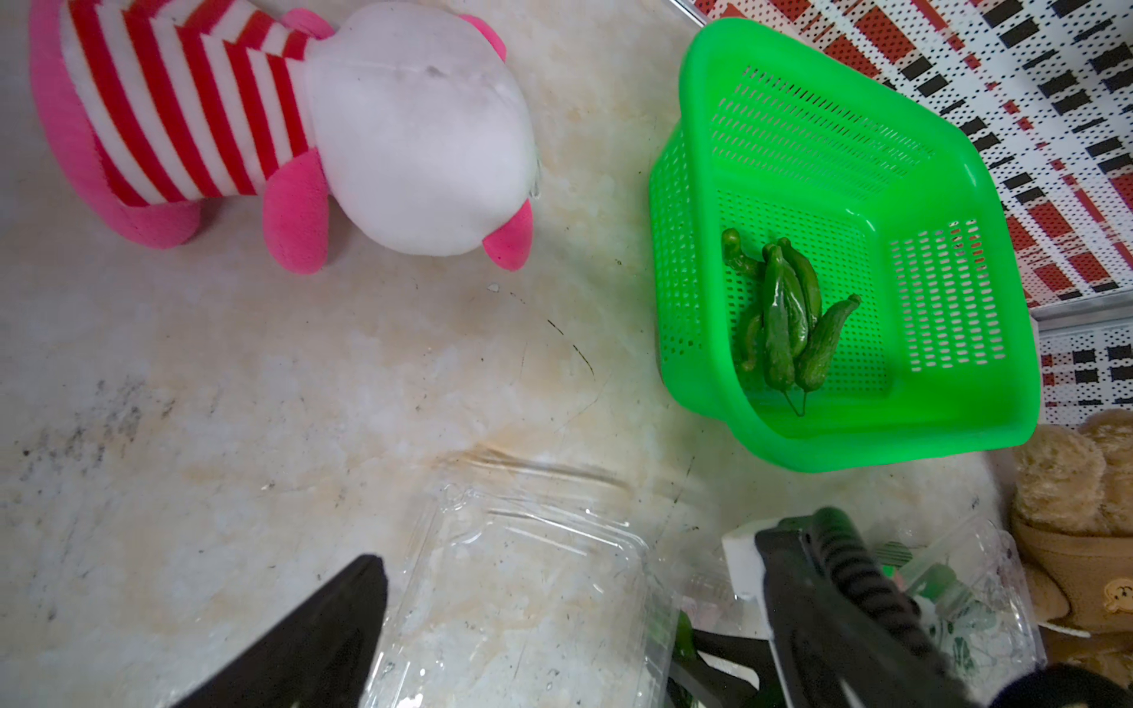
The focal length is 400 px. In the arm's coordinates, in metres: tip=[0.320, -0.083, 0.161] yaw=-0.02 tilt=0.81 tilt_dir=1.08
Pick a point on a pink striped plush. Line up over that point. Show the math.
Pink striped plush: at (399, 134)
Where the gripper would land: (460, 502)
Offset right in the picture ≈ -0.049 m
Offset up in the picture ≈ 0.153 m
Picture right, in the arm's axes = (cos(yaw), sin(yaw)) = (cos(-0.02), sin(-0.02)) = (1.000, -0.020)
Picture up, in the arm's axes = (-sin(yaw), cos(yaw)) = (0.020, 1.000)
Move = offset right × picture right + offset up × picture up = -0.049 × (1.000, -0.020) + 0.153 × (0.020, 1.000) = (-0.046, 0.154) m
Target = tip + move = (0.320, -0.083) + (-0.046, 0.154) = (0.274, 0.071) m
Distance to move = √((-0.046)² + 0.154²) = 0.161 m
Lined up already (within 0.02 m)? 0.161 ≥ 0.02, so no
